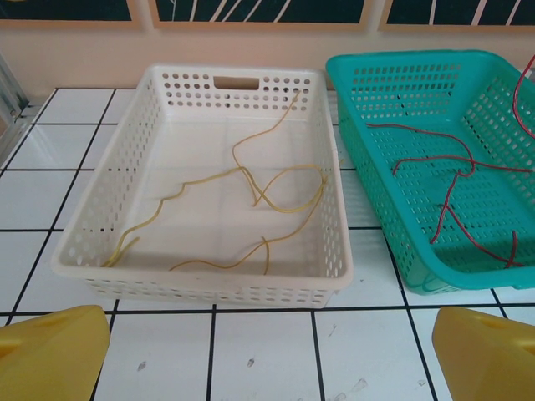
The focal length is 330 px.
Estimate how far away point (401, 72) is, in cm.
47.8
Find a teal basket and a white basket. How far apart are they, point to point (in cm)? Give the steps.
Teal basket: at (452, 92), depth ≈ 51.0 cm
White basket: at (186, 116), depth ≈ 52.4 cm
Offset across the image ≈ 41.7 cm
Depth offset = 52.4 − 51.0 = 1.4 cm
Straight-line distance = √(offset across the image² + depth offset²) = √(41.7² + 1.4²) = 41.7 cm
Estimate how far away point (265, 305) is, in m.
0.34
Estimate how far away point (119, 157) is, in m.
0.38
